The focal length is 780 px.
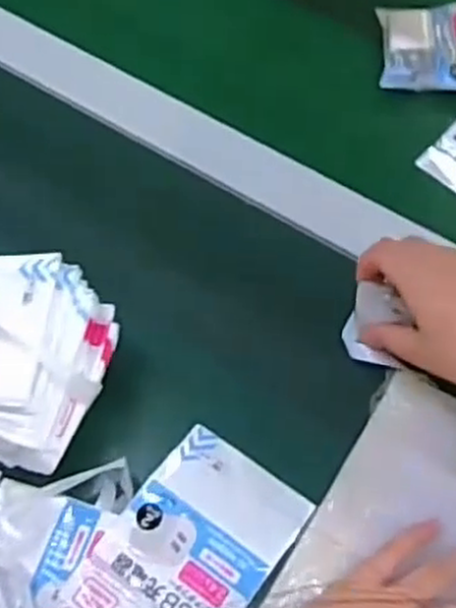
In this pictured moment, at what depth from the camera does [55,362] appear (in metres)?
0.483

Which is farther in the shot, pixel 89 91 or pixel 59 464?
pixel 89 91

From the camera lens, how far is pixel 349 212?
1.996 feet

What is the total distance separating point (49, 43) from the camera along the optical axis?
709mm

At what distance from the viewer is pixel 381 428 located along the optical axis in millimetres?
504

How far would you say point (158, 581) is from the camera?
48.0cm

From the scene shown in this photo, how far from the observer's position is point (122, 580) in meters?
0.482

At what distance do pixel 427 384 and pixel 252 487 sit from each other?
0.440ft

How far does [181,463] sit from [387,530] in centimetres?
14.0

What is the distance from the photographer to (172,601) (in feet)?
1.558

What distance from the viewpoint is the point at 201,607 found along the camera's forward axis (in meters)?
0.471

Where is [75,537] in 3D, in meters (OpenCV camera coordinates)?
(-0.096, 0.148, 0.495)

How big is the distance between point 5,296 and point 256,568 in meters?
0.230

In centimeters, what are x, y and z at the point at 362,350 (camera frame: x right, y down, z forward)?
(9.3, 3.3, 53.7)

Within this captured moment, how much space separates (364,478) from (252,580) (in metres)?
0.096

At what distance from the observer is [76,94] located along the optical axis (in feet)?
2.176

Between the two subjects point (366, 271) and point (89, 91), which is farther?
point (89, 91)

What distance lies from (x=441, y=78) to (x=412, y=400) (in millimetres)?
300

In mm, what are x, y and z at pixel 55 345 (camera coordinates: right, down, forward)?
(-105, 26, 485)

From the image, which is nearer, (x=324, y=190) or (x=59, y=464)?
(x=59, y=464)

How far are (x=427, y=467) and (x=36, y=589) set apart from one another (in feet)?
0.835
